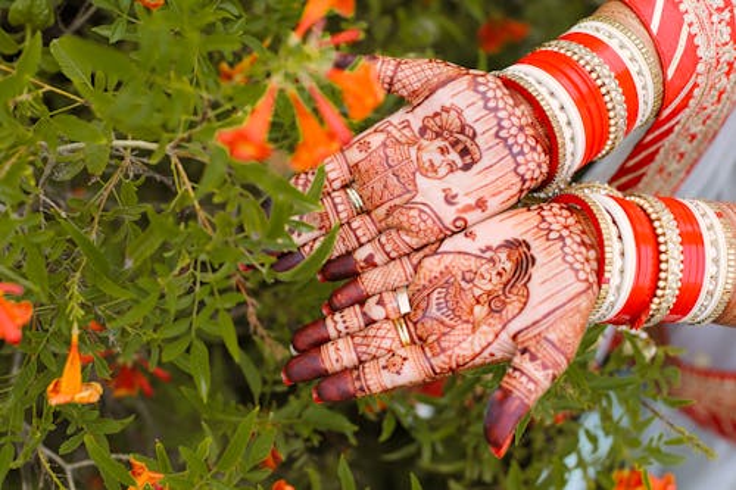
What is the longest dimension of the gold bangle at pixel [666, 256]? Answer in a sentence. Along its longest axis, the gold bangle at pixel [666, 256] measures 0.061 metres.
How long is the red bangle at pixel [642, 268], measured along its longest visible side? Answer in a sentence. The physical length of the red bangle at pixel [642, 268] comes to roughly 0.063 metres.
